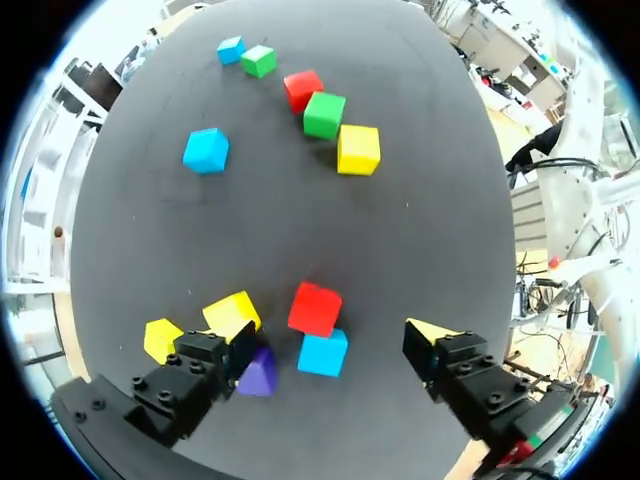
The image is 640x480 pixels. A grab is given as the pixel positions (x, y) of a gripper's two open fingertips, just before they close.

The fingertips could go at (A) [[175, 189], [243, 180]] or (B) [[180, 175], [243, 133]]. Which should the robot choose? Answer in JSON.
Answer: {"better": "B", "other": "misses"}

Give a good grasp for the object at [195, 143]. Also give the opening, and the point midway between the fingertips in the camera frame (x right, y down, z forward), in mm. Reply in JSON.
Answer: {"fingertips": [[180, 161], [246, 148]], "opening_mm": 76, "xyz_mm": [-113, -86, 164]}

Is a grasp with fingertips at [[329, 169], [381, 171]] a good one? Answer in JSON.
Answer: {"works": true}

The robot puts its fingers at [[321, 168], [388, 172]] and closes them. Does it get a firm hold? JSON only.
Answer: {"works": true}

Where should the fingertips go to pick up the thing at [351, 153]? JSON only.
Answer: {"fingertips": [[322, 157], [386, 162]]}

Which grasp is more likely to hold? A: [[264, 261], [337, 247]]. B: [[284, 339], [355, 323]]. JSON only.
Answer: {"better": "B", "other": "misses"}

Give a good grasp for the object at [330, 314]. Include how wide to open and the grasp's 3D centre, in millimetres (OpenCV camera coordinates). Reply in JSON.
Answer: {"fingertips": [[281, 330], [355, 318]], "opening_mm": 59, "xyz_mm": [-9, 63, 156]}

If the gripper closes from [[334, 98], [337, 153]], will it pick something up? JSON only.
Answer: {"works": false, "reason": "blocked"}

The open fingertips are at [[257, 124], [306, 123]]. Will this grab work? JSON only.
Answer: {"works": false, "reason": "finger_hits_object"}

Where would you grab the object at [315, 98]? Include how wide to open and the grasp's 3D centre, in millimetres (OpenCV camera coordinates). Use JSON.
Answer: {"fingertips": [[285, 122], [360, 122]], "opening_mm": 71, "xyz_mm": [-6, -116, 173]}

